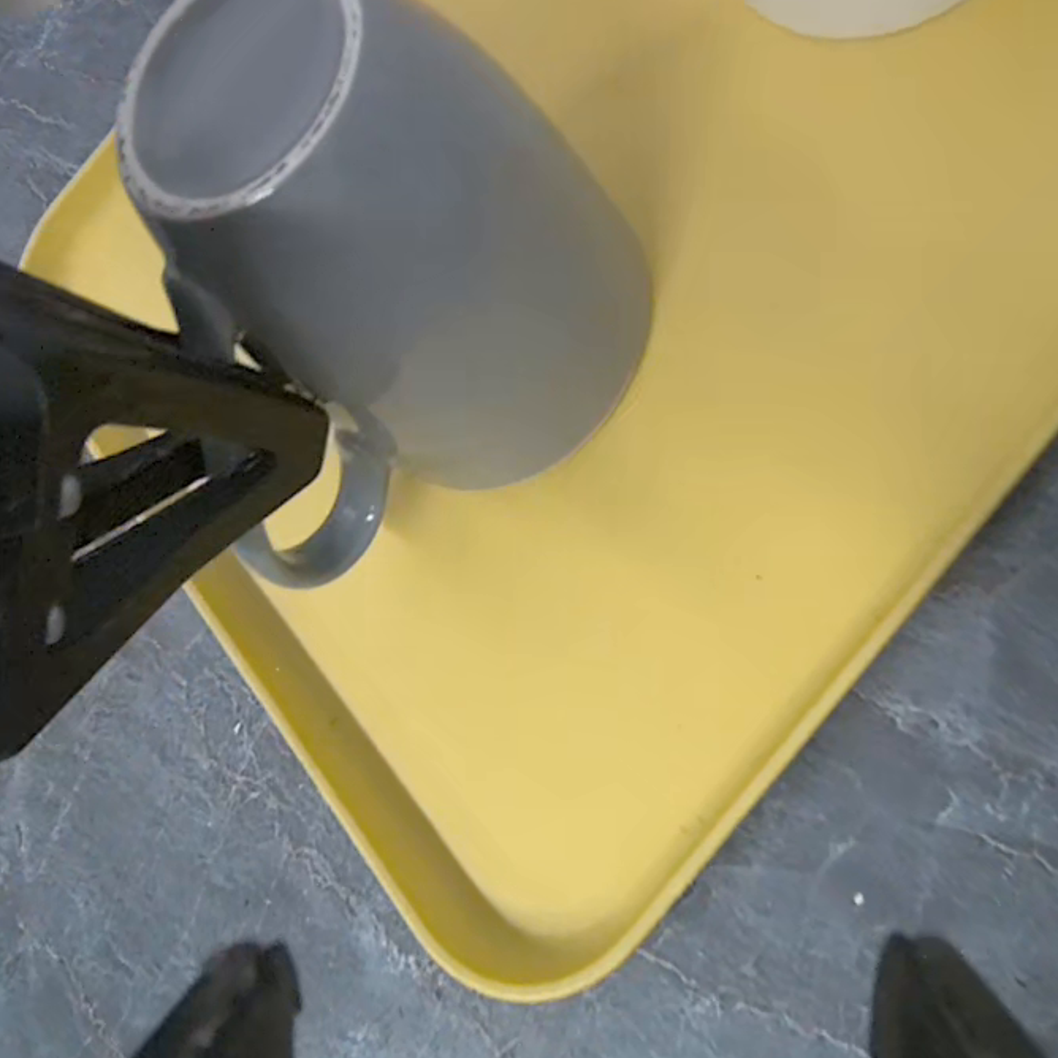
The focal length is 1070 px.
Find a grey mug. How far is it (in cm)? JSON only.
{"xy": [398, 230], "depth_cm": 18.8}
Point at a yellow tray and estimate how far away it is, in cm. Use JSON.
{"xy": [908, 361], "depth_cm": 22.9}
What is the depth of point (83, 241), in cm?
33.8
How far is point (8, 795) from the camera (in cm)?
28.7
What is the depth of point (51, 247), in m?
0.335
